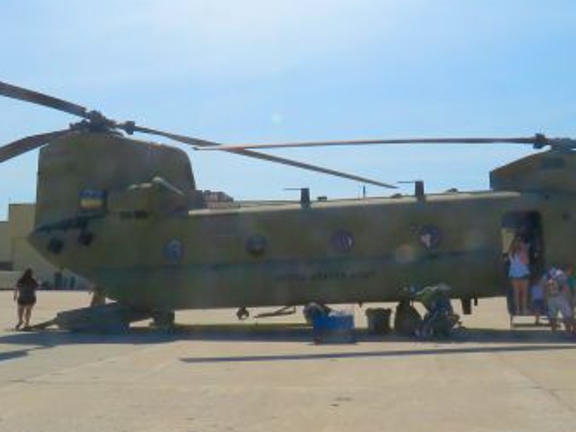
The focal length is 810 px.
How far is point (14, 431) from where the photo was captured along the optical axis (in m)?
6.71

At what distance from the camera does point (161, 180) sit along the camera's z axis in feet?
57.1

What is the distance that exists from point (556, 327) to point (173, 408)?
10005mm

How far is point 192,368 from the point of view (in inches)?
418

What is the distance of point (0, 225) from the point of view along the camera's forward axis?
7299 centimetres

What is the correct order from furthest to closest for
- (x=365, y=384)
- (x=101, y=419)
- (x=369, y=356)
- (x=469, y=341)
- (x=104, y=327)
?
(x=104, y=327) > (x=469, y=341) > (x=369, y=356) > (x=365, y=384) > (x=101, y=419)

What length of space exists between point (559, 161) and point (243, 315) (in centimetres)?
756

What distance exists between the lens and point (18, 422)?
23.2 ft

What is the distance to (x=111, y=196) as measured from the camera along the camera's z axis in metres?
17.2

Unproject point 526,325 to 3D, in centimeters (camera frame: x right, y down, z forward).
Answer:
(522, 241, 1765)

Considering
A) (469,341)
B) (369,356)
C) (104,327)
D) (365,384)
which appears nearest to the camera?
(365,384)

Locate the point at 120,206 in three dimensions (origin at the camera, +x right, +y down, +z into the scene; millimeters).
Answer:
(-3521, -193, 17140)

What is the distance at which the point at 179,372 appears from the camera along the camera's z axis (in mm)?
10285

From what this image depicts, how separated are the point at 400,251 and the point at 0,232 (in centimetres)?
6308

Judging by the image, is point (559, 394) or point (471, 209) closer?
point (559, 394)

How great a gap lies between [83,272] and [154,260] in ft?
5.33

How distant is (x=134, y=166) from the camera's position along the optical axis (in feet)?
58.0

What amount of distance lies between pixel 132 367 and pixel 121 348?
115 inches

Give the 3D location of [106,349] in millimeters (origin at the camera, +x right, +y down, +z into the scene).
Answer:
(-3005, 2224, 13451)

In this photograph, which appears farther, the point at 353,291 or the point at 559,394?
the point at 353,291

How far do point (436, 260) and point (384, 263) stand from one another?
1.01 meters

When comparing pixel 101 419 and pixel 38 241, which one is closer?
pixel 101 419

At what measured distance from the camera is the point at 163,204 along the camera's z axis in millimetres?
17112
